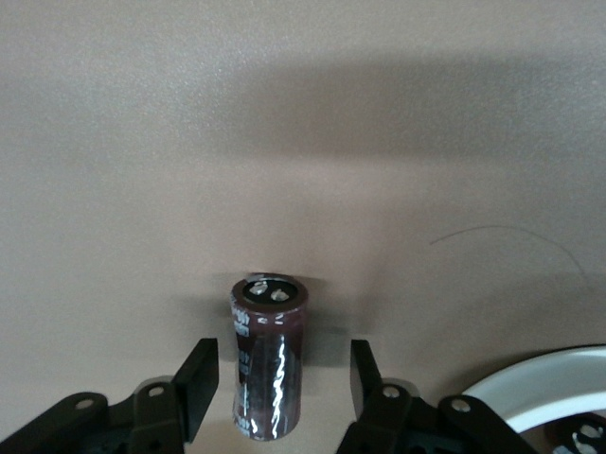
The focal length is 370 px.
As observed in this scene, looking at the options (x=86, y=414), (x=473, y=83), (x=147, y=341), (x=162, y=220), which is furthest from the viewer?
(x=147, y=341)

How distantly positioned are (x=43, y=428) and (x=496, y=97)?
0.17 m

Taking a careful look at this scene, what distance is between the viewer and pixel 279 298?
139mm

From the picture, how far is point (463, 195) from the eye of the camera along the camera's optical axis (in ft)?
0.45

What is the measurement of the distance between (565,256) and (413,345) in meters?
0.07

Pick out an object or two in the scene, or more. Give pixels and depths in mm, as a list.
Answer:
- dark upright electrolytic capacitor (268, 355): 135 mm

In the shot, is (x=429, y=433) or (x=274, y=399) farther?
(x=274, y=399)

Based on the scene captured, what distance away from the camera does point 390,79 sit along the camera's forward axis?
4.93 inches

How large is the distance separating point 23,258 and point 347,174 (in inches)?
5.70

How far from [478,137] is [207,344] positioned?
0.13 meters

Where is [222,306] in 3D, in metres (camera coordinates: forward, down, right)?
(0.160, 0.033, -0.036)

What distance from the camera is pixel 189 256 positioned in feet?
0.50

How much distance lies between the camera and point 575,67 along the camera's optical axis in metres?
0.12

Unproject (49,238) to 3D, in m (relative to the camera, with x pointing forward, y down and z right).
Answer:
(0.155, 0.003, -0.109)

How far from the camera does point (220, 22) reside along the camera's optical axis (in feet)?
0.40

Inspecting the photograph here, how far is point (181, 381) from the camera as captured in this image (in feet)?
0.40

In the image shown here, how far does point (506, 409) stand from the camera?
145 millimetres

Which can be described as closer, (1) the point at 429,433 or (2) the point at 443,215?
(1) the point at 429,433
